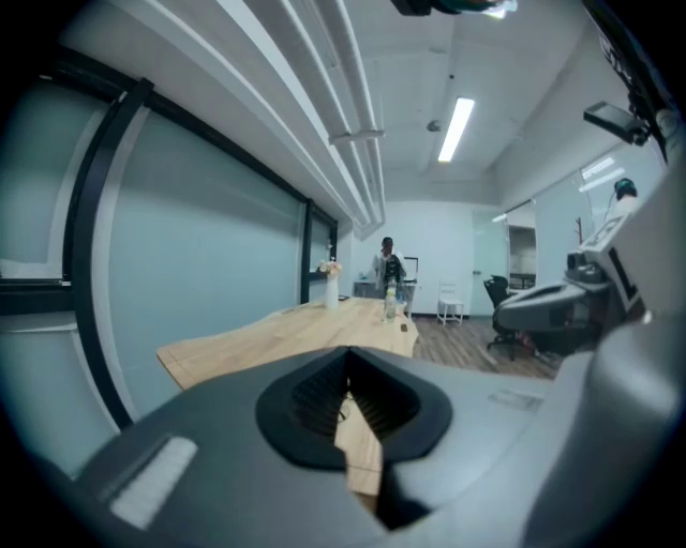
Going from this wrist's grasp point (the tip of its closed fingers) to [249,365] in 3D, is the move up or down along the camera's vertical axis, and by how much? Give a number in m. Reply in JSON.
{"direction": "down", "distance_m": 0.223}

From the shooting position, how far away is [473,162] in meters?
2.729

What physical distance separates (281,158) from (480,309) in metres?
4.340

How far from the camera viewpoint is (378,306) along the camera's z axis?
1.211 metres

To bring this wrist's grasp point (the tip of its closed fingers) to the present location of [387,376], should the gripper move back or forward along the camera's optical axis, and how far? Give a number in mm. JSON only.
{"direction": "back", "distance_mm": 44}

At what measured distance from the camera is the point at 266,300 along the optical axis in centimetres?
131.4

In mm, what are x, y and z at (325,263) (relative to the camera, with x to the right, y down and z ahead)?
(-136, -37, 1094)

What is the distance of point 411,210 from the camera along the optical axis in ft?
11.510

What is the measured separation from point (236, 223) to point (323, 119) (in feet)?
3.062

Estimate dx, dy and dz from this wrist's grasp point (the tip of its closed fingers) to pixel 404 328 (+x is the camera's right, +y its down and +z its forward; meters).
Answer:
(0.292, 0.245, 0.654)

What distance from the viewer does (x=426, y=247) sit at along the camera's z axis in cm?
338.2

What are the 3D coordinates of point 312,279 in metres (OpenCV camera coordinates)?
(-0.425, 0.139, 2.067)

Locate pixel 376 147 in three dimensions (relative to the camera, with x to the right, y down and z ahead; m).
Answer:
(0.268, -1.042, 1.172)

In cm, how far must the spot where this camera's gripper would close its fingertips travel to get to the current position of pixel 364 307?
109.5

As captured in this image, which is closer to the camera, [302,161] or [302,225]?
[302,161]

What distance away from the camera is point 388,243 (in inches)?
94.38

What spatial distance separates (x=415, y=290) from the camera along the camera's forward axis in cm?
339.7

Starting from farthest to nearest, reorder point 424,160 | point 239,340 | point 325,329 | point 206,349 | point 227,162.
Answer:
point 424,160, point 227,162, point 325,329, point 239,340, point 206,349

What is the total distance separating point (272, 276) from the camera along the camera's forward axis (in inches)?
54.77

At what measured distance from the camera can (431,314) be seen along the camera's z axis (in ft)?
10.705

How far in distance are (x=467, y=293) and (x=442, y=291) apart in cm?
60.7

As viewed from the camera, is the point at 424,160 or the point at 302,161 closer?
the point at 302,161

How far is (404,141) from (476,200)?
222.3 centimetres

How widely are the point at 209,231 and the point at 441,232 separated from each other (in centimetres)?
393.8

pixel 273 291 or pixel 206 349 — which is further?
pixel 273 291

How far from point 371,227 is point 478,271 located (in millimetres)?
2670

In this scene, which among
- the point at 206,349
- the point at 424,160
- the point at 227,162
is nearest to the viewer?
the point at 206,349
